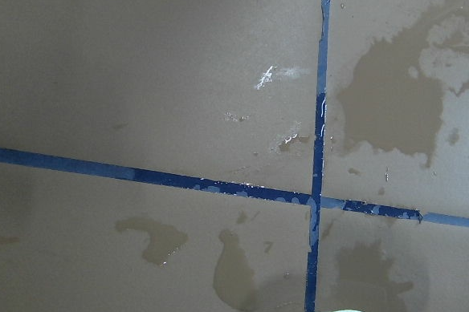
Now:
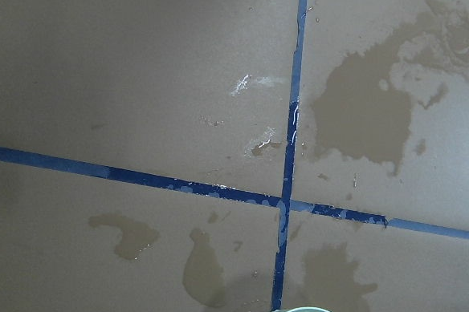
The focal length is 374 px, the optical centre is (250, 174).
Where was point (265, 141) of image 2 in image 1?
[292, 136]
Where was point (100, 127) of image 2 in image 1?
[123, 126]
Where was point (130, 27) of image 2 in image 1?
[149, 21]
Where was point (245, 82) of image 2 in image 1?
[269, 74]
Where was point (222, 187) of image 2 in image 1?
[250, 185]
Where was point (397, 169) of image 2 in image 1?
[430, 161]
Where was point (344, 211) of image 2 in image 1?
[376, 206]
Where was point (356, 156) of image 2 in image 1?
[388, 148]
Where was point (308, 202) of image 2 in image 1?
[339, 198]
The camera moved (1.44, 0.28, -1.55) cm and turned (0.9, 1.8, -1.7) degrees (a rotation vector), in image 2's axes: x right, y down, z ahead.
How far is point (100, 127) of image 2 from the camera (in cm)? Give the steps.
Match in image 1: (123, 126)
Lens distortion: small
Without the rotation = (123, 126) rotated by (-0.9, -1.8, 1.7) degrees = (111, 128)
Parallax in x = 111 − 100 = 11 px
Pixels from centre = 111 − 250 = -139 px
Depth = (focal length × move right − pixels from centre × move ahead) / parallax = (374 × 1.44 − (-139) × (-1.55)) / 11 = (538.56 − 215.45) / 11 = 323.11 / 11 = 29.4 cm
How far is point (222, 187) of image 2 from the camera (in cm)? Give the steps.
Match in image 1: (250, 185)
Lens distortion: small
Without the rotation = (250, 185) rotated by (-0.9, -1.8, 1.7) degrees = (238, 191)
Parallax in x = 238 − 222 = 16 px
Pixels from centre = 238 − 250 = -12 px
Depth = (focal length × move right − pixels from centre × move ahead) / parallax = (374 × 1.44 − (-12) × (-1.55)) / 16 = (538.56 − 18.6) / 16 = 519.96 / 16 = 32.5 cm
